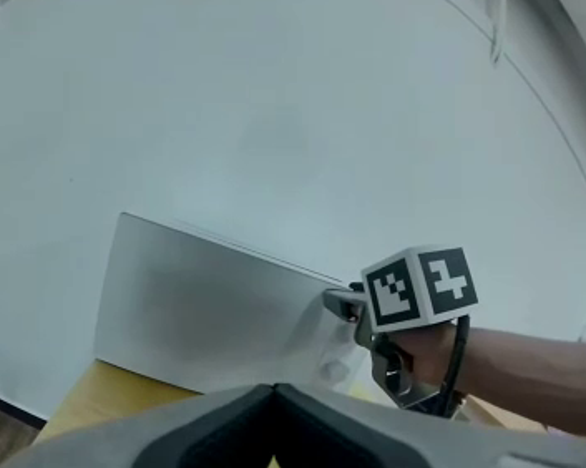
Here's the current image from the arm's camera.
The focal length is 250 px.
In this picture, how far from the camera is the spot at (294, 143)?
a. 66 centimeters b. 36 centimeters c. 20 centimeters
a
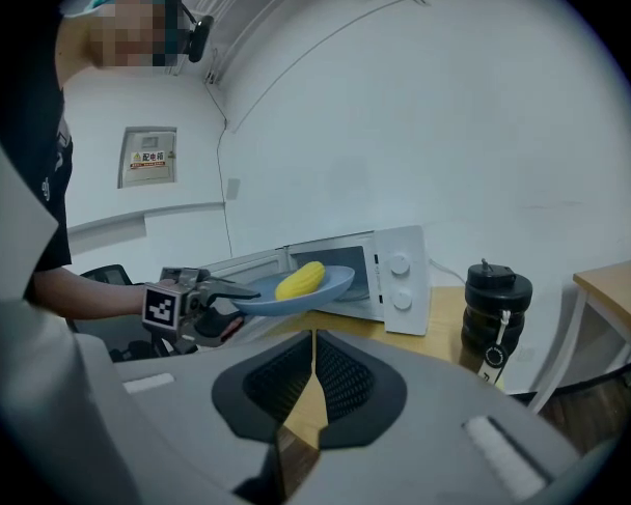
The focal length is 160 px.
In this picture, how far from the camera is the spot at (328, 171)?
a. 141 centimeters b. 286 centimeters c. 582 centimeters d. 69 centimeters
d
